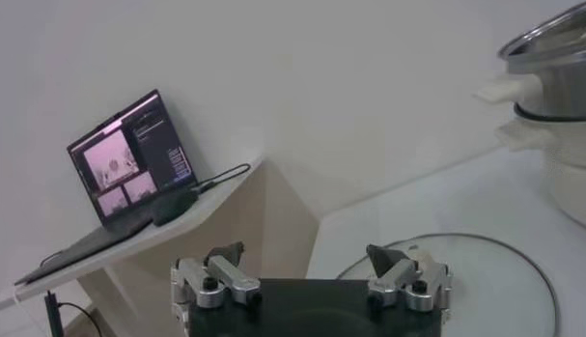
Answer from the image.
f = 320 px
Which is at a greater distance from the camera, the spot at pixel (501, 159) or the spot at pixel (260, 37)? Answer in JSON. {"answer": "spot at pixel (260, 37)"}
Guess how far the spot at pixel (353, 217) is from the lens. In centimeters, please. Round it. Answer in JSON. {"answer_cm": 69}
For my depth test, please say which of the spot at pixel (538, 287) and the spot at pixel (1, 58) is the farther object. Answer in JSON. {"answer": "spot at pixel (1, 58)"}
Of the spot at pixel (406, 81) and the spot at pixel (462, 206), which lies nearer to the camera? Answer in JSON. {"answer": "spot at pixel (462, 206)"}
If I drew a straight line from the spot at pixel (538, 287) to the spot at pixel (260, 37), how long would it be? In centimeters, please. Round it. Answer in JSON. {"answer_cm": 65}
